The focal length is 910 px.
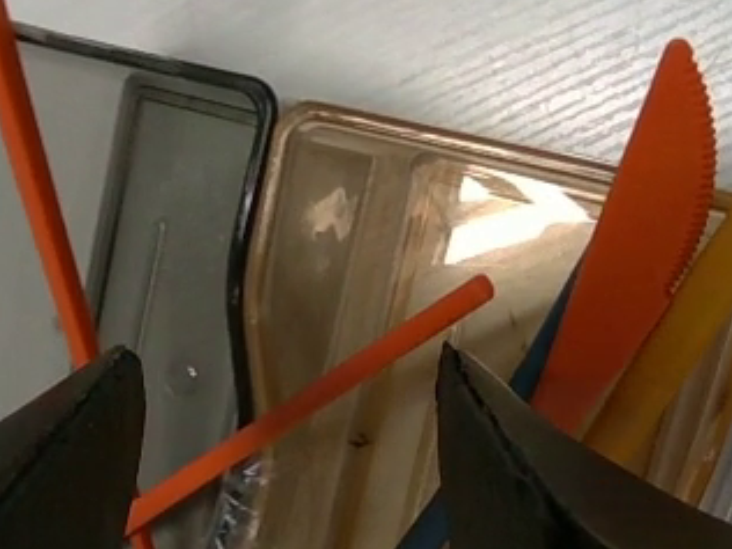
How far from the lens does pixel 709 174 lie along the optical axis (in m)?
0.124

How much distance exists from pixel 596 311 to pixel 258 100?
0.066 metres

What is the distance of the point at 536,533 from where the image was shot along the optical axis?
83mm

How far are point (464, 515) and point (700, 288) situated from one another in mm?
47

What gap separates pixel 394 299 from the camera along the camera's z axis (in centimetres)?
21.7

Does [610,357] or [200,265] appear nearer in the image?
[610,357]

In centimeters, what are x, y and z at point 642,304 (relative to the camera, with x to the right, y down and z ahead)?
(4.1, 0.4, 13.6)

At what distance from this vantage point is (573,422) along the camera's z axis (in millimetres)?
150

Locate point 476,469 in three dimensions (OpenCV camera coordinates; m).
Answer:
(0.014, 0.024, 0.115)

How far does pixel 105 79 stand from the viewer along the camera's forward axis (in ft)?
0.757

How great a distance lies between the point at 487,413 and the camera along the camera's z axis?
113mm

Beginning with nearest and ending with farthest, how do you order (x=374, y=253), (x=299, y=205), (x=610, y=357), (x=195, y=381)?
(x=610, y=357), (x=299, y=205), (x=374, y=253), (x=195, y=381)

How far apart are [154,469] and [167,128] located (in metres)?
0.092

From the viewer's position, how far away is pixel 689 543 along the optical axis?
75 mm

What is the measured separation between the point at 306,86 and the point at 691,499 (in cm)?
12.8

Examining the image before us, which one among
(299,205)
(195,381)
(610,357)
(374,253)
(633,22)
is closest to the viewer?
(610,357)

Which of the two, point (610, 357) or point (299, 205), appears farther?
point (299, 205)

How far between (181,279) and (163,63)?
0.292 feet

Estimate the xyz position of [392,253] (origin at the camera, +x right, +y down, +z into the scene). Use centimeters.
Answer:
(0.6, -0.5, 21.5)

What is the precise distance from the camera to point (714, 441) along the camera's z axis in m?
0.138

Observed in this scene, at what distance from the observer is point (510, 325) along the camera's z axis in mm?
208

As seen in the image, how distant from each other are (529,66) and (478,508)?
0.384 feet

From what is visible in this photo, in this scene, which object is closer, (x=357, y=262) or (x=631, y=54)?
(x=631, y=54)
